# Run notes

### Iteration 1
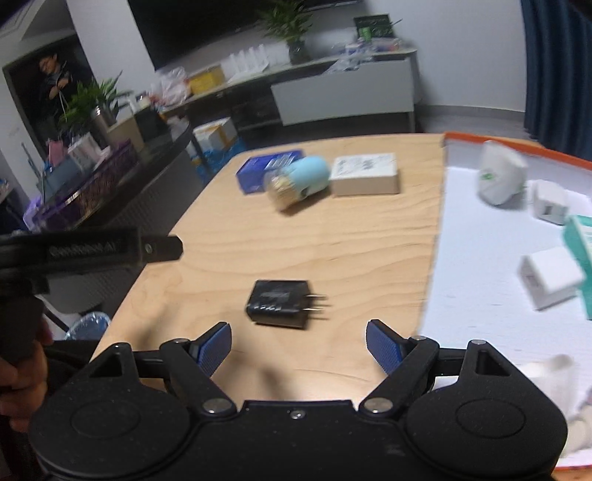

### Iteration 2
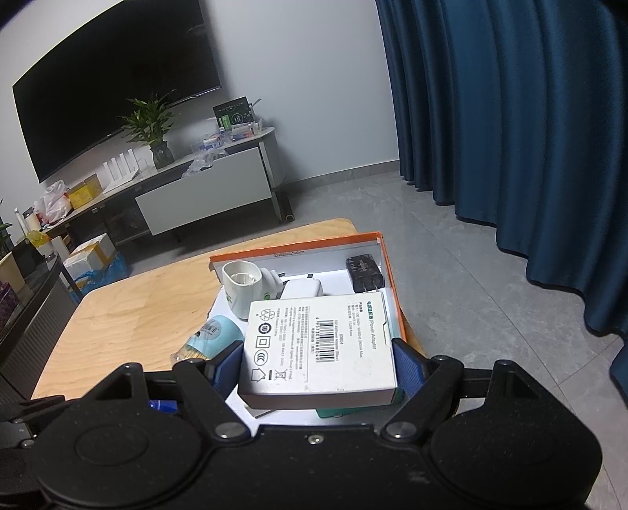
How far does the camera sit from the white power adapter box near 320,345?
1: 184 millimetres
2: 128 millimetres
2
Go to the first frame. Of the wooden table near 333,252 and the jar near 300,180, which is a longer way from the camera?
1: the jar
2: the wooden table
1
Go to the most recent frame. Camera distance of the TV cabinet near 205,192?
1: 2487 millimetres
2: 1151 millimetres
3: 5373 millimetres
2
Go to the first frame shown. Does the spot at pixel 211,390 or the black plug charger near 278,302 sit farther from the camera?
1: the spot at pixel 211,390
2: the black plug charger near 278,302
2
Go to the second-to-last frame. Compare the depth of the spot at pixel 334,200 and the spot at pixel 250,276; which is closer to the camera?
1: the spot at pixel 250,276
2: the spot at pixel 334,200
1
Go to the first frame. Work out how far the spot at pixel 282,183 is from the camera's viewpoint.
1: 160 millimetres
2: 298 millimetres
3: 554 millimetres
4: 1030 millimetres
2
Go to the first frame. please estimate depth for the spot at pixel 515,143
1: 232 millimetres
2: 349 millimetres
1
